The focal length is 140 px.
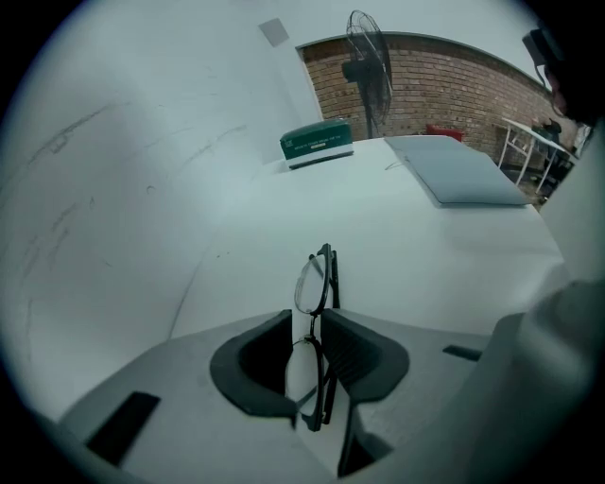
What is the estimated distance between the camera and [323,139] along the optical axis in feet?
0.927

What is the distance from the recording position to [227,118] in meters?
0.288

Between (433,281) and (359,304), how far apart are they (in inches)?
2.90

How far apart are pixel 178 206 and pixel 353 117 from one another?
1669mm

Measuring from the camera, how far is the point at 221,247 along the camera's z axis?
22.9cm

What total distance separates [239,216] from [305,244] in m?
0.172

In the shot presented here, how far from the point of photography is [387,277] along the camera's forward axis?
0.121 m

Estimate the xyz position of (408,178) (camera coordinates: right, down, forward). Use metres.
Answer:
(0.177, -0.105, 0.198)

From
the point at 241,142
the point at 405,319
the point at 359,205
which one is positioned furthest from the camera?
the point at 241,142

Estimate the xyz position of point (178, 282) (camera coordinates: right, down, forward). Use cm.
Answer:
(-19.6, 6.5, 17.7)

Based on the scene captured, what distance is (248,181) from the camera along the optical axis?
368 millimetres

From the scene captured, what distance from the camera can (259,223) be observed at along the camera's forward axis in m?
0.235

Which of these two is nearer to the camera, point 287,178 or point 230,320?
point 230,320

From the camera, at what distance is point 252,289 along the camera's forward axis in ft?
0.515

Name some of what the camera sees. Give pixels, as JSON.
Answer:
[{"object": "folded glasses", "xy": [312, 285]}]

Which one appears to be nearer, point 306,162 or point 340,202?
point 340,202

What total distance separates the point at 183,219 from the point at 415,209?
13.77 inches

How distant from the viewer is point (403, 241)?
13.7 centimetres
